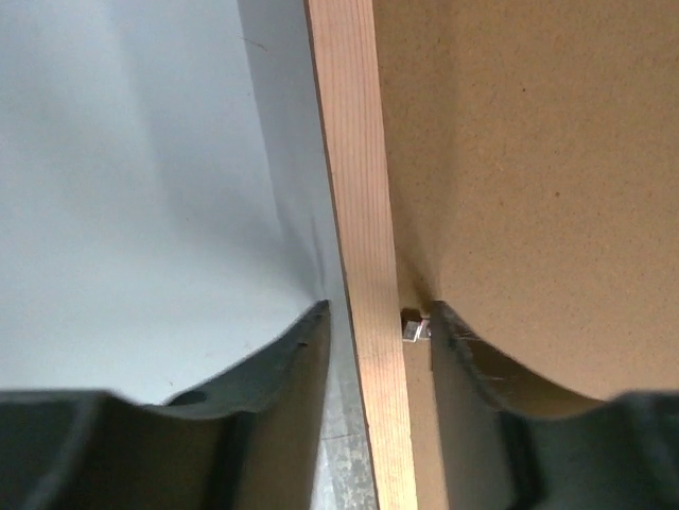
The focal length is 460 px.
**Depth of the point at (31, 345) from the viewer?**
roughly 15.2 centimeters

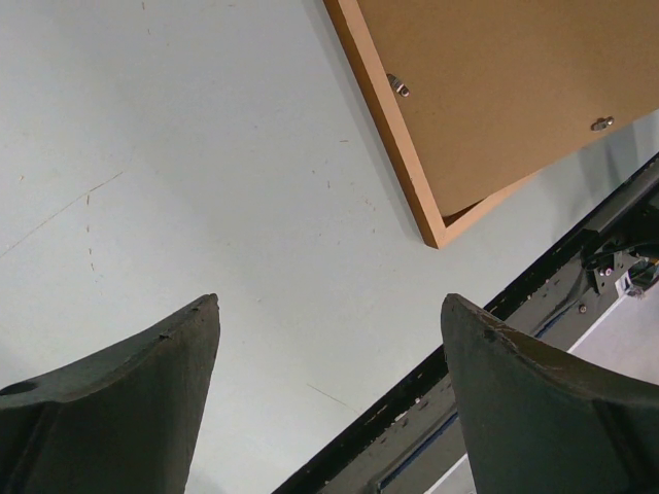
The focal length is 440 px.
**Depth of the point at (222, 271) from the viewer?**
roughly 34.5 centimeters

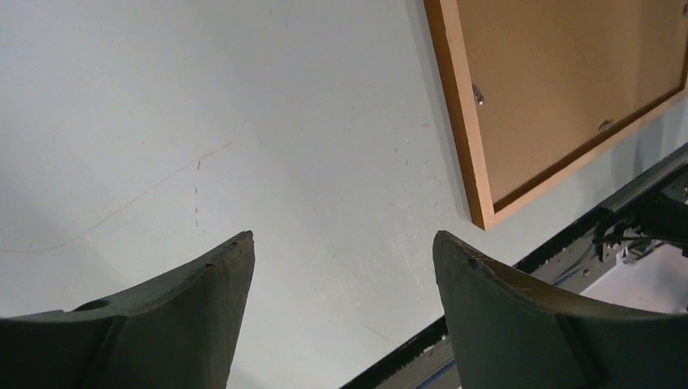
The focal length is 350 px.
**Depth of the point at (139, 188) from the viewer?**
roughly 23.9 centimeters

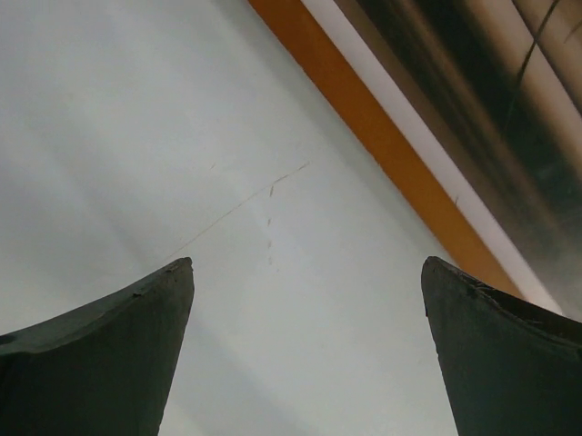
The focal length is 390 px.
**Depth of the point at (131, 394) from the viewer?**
roughly 10.0 centimeters

